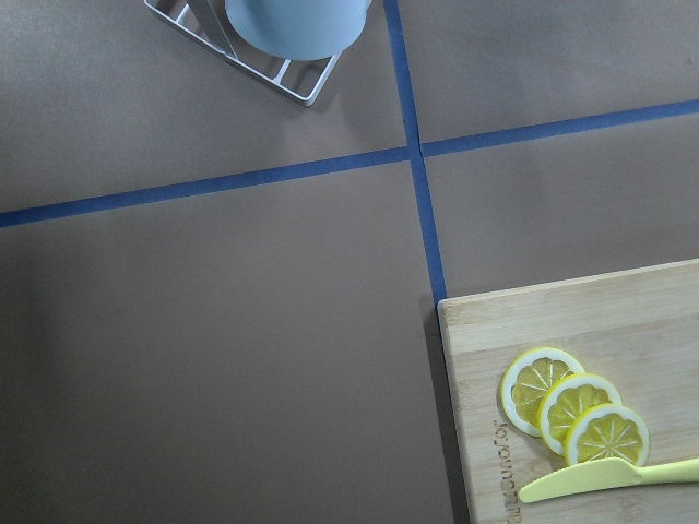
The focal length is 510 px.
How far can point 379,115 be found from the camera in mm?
357

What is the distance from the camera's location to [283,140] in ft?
1.17

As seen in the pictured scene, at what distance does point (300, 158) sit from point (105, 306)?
0.17 m

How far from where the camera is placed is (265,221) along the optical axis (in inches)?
13.96

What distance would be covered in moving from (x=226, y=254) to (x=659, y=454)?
0.33 meters

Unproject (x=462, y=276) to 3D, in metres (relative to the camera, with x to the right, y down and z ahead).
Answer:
(0.079, 0.008, 0.356)

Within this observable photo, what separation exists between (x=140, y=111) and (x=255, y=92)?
3.19 inches

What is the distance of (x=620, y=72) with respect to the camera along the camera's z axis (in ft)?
1.18

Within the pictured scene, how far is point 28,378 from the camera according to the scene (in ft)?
1.15

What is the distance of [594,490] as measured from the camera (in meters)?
0.34

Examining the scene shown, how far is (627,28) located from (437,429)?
0.32 meters

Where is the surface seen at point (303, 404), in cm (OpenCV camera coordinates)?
(-3.3, 9.7, 35.3)

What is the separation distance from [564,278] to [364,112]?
7.18 inches

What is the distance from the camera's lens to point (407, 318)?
0.35 meters

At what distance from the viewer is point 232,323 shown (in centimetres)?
35.3

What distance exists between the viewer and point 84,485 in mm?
348

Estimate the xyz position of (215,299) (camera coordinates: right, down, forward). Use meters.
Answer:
(-0.093, 0.024, 0.353)

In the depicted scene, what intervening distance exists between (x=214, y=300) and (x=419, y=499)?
0.650ft
